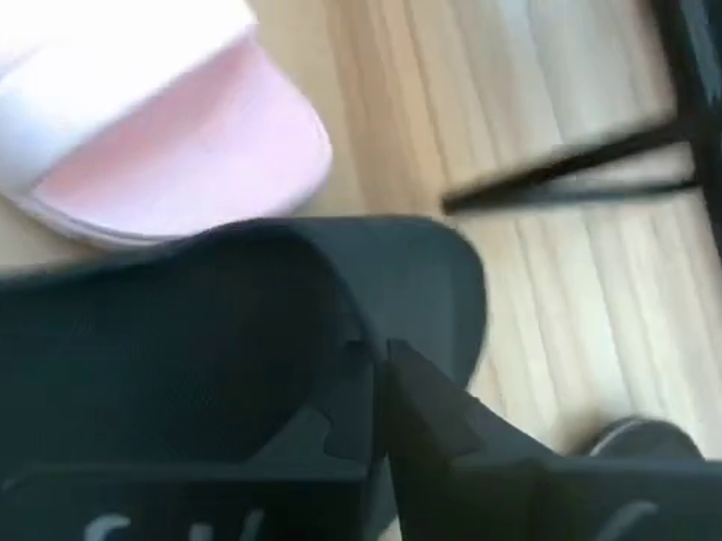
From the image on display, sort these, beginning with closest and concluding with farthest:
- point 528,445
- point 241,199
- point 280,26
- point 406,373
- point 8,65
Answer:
point 528,445
point 406,373
point 8,65
point 241,199
point 280,26

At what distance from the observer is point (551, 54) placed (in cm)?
30.9

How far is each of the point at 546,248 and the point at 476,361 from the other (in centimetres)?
8.4

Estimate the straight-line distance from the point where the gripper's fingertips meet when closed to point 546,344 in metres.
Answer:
0.181

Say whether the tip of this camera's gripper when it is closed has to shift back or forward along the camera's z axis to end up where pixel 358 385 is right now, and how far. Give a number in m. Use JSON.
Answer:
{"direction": "back", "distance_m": 0.028}

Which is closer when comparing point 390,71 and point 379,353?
point 379,353

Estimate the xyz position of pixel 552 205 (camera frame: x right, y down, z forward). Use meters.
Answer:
(0.109, -0.037, 0.285)

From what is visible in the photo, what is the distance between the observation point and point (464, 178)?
258mm

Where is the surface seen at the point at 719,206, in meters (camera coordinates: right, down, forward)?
(0.252, -0.045, 0.357)

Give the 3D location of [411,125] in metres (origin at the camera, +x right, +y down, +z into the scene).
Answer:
(0.025, -0.073, 0.249)

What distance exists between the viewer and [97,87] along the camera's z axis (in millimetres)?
140

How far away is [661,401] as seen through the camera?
29.6 cm

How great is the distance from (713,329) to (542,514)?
0.362 meters

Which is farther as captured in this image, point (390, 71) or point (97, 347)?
point (390, 71)

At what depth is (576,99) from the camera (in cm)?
31.2

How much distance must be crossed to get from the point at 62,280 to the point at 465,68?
22.7cm

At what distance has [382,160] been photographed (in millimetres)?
236

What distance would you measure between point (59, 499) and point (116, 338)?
0.146 m

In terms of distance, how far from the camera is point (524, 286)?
0.864 ft

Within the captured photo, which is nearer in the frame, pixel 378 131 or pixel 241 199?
pixel 241 199

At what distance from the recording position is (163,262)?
0.167 meters

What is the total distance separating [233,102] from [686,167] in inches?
12.55

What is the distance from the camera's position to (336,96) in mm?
231

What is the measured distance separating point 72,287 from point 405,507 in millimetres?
139

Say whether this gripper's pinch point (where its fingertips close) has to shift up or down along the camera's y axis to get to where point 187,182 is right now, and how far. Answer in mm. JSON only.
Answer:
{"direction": "up", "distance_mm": 51}

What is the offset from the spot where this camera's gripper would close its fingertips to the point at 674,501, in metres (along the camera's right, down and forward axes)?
(0.019, -0.002, -0.072)

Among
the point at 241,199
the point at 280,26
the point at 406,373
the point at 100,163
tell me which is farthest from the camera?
the point at 280,26
